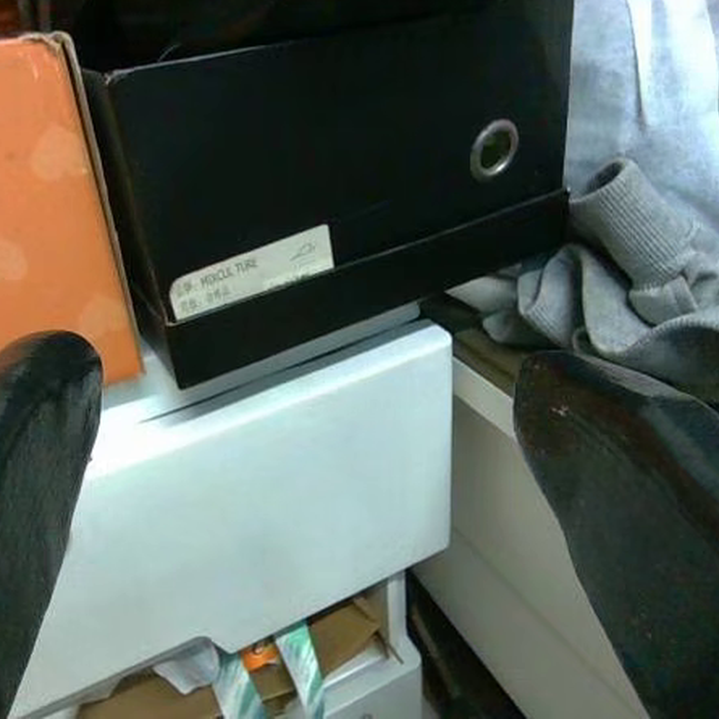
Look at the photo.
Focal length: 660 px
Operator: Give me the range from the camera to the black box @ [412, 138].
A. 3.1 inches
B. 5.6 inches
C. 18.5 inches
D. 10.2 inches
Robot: D
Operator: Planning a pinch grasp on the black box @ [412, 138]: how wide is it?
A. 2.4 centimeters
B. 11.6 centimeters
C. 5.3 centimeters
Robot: B
